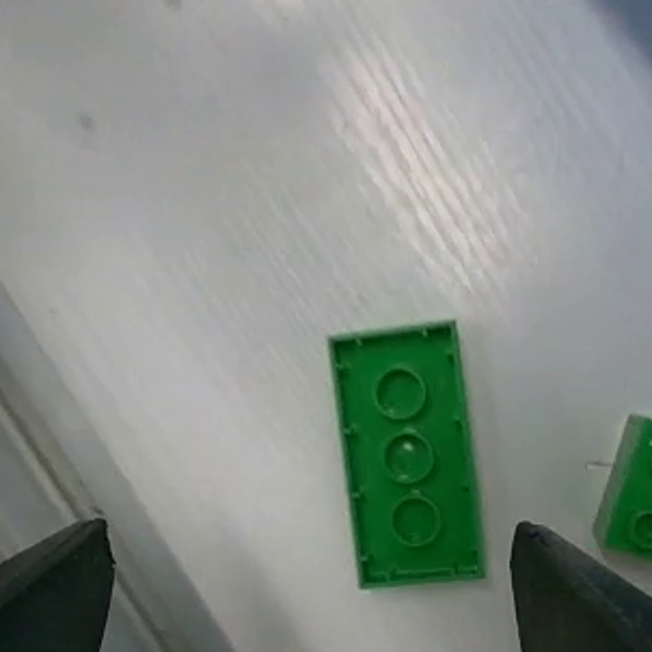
Prompt: Would you mind estimating how wide the green brick at (x=400, y=391) is, in inches? Digits only.
Response: 1.2

Prompt: Actual length of the green brick at (x=400, y=391), please. Report lengths in inches. Digits only.
Response: 2.5

